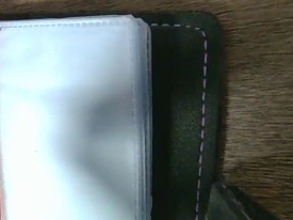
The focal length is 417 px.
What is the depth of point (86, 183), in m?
0.107
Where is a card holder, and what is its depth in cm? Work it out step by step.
Location: (178, 159)
Edge pixels: (154, 166), (219, 164)
Apparent size = √((219 - 154)² + (166 - 164)²) = 65 px
True size ≈ 1.5 cm
Depth = focal length × true size / apparent size = 417 × 1.5 / 65 = 9.6 cm
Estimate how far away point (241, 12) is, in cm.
9.4
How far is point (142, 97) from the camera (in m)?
0.097
